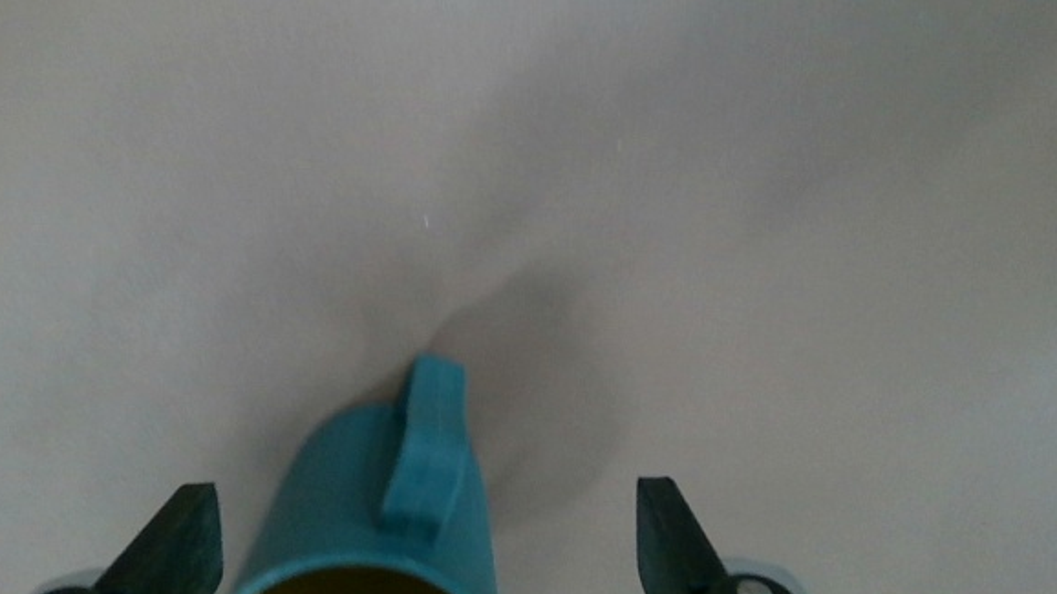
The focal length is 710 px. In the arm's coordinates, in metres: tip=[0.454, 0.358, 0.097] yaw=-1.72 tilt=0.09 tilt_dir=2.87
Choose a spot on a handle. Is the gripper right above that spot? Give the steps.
Handle: pixel (425, 483)
Where the gripper would land: (433, 463)
Gap right in the image ≈ -0.002 m
Gap up in the image ≈ -0.004 m
Image right, in the arm's axes = (cos(yaw), sin(yaw)) = (cos(-1.72), sin(-1.72)) = (-0.149, -0.989)
Image up, in the arm's axes = (-sin(yaw), cos(yaw)) = (0.989, -0.149)
Move = gap right · image right + gap up · image up = -0.002 · (-0.149, -0.989) + (-0.004) · (0.989, -0.149) = (-0.004, 0.003) m
Goal = tip + move = (0.454, 0.358) + (-0.004, 0.003) = (0.450, 0.361) m
Distance to move = √((-0.004)² + 0.003²) = 0.005 m
Lined up (within 0.02 m)? 0.005 < 0.02, so yes
